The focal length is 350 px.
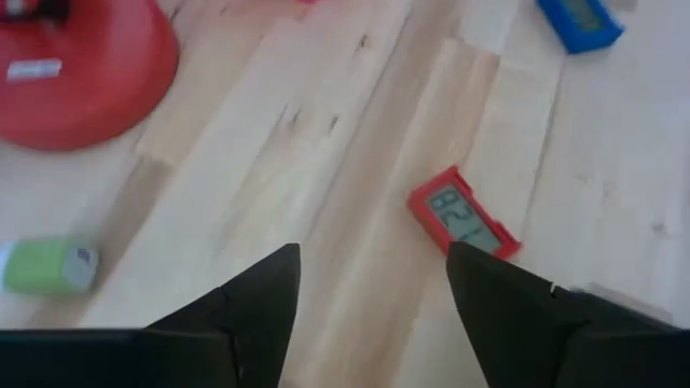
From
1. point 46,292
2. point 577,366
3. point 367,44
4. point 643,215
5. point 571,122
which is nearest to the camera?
point 577,366

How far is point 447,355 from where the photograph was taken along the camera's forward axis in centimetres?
19.3

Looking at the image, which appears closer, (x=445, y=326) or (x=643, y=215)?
(x=445, y=326)

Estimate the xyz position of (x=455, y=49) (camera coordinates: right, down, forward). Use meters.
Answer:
(0.084, -0.115, 0.269)

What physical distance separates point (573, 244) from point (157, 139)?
284mm

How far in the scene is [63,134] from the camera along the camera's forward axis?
22.7 cm

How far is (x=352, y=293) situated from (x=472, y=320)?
121 mm

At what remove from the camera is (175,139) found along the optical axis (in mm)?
245

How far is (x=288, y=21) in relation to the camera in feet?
0.93

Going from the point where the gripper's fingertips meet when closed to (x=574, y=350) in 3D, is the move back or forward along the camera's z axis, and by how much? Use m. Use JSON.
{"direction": "back", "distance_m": 0.053}

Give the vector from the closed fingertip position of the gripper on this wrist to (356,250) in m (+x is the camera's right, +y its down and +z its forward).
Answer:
(-0.005, 0.013, 0.105)

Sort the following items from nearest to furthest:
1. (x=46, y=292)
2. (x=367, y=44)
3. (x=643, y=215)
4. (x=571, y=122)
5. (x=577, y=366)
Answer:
(x=577, y=366) → (x=46, y=292) → (x=643, y=215) → (x=571, y=122) → (x=367, y=44)

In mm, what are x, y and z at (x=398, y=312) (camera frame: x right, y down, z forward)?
(30, 66, 202)

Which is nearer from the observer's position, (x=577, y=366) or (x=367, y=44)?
(x=577, y=366)

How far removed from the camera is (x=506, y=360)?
7.6 centimetres

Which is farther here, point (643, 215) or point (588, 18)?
point (588, 18)

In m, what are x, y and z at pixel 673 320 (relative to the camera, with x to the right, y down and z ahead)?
(0.186, 0.070, 0.197)

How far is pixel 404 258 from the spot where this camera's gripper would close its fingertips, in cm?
10.8

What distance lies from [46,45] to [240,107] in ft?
0.45

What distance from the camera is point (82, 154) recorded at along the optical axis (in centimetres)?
24.2

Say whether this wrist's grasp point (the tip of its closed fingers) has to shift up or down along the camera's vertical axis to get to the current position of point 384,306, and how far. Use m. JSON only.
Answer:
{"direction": "down", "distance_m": 0.044}

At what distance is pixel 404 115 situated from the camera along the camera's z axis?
249 millimetres

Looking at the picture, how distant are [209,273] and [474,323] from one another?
0.17 meters

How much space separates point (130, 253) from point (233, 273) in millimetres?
67

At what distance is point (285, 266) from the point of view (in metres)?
0.09

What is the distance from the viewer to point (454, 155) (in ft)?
0.78

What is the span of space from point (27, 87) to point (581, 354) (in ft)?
1.05
